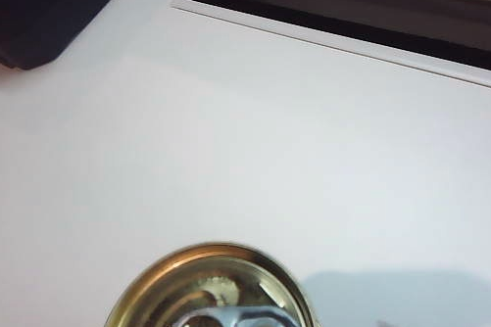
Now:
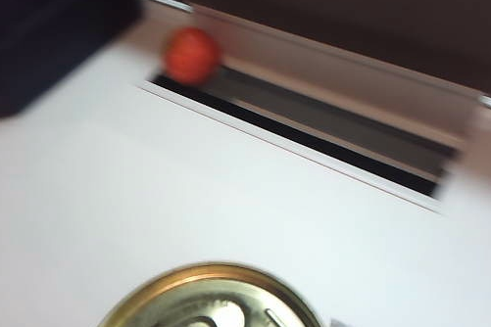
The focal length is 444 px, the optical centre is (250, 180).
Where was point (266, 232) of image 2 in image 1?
[337, 159]
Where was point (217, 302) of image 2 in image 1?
moved
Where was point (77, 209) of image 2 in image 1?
[117, 154]
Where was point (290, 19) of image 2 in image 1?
out of view
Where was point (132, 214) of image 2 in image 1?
[176, 154]
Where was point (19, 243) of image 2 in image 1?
[59, 197]
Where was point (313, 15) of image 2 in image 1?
out of view
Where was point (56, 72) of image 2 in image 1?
[83, 4]
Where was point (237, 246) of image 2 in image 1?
[302, 180]
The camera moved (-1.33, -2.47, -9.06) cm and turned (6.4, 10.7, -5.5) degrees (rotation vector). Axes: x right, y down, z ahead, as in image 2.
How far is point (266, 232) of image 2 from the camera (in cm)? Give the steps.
Same point in image 1: (337, 159)
Lens distortion: small
Without the rotation = (337, 159) rotated by (-6.4, -10.7, 5.5) degrees = (252, 213)
Shift in y = 213 - 232 = -19 px
Pixels from centre = 213 - 180 = 33 px
Depth = (focal length * move down - pixels from centre * move ahead) / shift = (444 * (-2.47) - 33 * (-9.06)) / (-19) = (-1096.68 - (-298.98)) / (-19) = -797.7 / (-19) = 42.0 cm
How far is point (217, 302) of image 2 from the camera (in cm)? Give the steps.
Same point in image 1: it moved, so can't triangulate
Estimated depth: about 10.3 cm
